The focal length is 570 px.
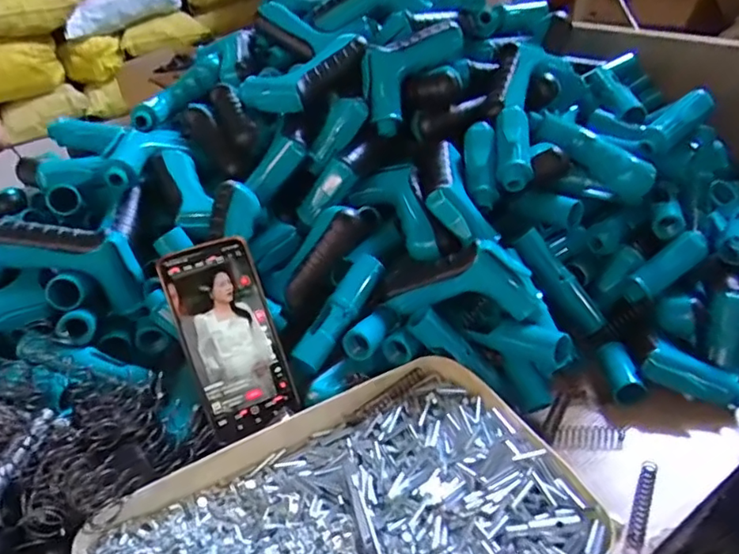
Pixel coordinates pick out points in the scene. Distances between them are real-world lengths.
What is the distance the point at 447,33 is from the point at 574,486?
1.537 feet

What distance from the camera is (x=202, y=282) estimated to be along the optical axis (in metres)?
0.49

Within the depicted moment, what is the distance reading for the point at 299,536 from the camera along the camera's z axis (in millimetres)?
403

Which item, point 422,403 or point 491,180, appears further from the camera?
point 491,180

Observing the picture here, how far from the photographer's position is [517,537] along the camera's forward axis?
1.261 ft

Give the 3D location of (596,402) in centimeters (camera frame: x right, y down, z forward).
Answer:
(21.3, 11.8, 53.6)

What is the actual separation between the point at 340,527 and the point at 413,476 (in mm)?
69

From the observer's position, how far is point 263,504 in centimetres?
44.3

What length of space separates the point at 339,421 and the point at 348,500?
83 mm

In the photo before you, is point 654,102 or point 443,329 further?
point 654,102

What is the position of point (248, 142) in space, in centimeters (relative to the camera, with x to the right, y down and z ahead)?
(-12.5, -14.0, 59.3)

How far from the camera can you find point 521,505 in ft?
1.33

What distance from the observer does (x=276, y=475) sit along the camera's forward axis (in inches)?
18.20

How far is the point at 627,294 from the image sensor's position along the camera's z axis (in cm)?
57.2

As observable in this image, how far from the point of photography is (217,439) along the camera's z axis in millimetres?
468

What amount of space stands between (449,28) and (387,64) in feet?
0.29

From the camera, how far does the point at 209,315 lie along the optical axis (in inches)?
19.13

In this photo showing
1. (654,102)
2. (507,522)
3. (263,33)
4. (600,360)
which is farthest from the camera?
(654,102)

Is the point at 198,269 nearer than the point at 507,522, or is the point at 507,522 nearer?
the point at 507,522

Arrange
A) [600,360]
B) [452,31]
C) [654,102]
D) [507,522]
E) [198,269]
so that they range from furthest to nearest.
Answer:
[654,102]
[452,31]
[600,360]
[198,269]
[507,522]

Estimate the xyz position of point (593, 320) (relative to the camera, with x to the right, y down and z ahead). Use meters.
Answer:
(0.225, 0.044, 0.571)

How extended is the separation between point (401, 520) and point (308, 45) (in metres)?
0.52

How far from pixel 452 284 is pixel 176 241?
26.3 cm
